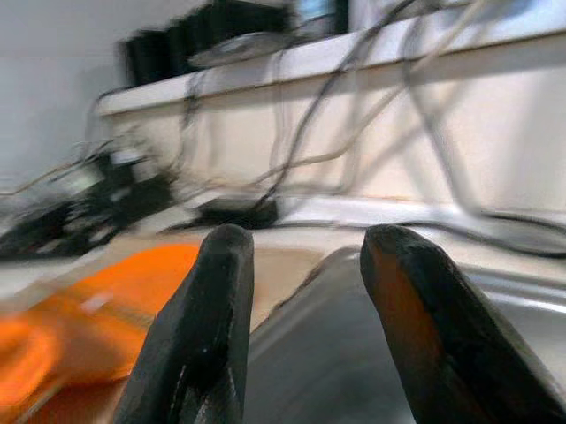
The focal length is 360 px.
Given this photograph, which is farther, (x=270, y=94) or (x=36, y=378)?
(x=270, y=94)

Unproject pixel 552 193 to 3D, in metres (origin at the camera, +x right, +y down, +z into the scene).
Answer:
(0.252, -0.014, 0.331)

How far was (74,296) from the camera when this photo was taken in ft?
1.194

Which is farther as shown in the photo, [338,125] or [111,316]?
[338,125]

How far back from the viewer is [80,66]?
0.775 m

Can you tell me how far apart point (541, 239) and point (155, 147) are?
0.667 metres

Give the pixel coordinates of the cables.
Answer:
(323, 89)

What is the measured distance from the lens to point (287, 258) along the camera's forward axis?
1.285ft

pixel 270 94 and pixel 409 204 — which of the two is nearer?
pixel 409 204

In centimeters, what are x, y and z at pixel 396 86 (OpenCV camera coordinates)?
(12.1, -13.1, 37.9)

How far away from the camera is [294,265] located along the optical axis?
1.229ft

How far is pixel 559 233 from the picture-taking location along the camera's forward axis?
33.1 centimetres

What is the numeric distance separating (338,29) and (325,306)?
0.343m

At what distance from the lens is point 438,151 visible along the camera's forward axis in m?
0.380

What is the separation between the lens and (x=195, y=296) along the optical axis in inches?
2.55

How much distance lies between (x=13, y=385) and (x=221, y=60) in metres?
0.415

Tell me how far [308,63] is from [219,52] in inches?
4.80

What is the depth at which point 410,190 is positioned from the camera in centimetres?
41.6
